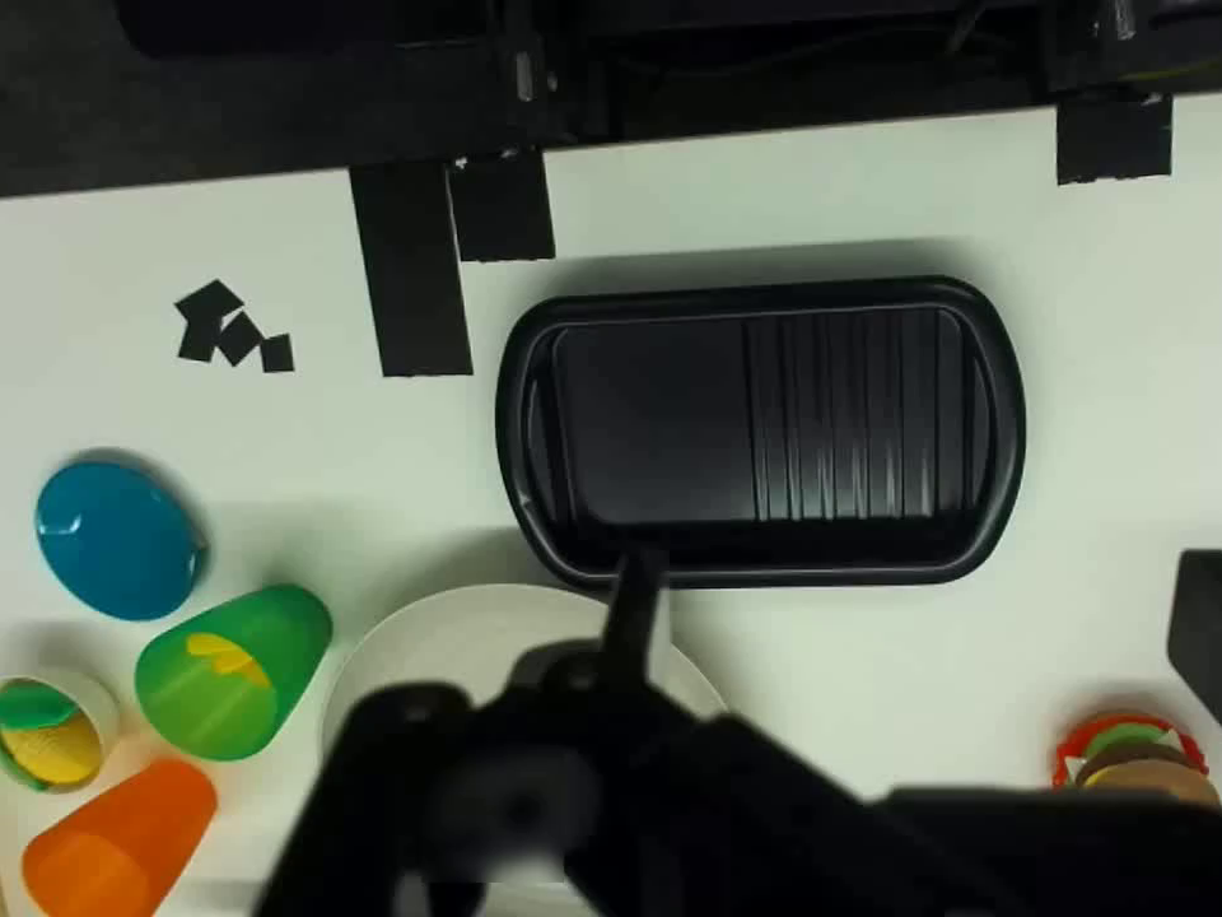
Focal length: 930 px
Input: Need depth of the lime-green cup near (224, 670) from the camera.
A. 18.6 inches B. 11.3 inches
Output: A
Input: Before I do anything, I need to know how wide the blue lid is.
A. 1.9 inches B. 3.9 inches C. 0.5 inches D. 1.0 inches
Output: B
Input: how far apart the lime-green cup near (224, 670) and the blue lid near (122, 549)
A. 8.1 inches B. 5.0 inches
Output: B
